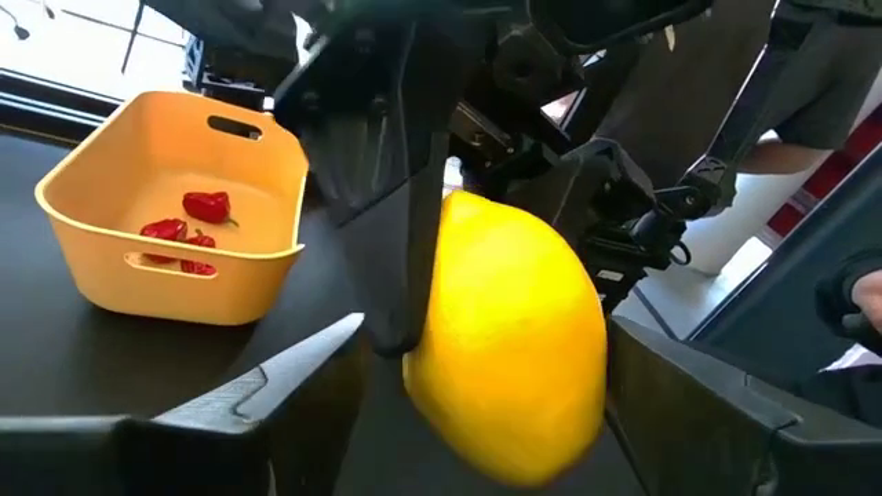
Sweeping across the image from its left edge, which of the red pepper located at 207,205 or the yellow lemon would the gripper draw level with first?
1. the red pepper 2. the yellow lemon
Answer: 1. the red pepper
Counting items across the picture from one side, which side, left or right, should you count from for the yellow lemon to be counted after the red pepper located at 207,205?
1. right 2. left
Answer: 2. left
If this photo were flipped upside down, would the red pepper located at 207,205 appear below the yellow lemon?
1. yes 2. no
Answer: 1. yes
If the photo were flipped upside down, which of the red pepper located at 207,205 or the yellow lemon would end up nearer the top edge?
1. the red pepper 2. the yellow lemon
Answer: 2. the yellow lemon
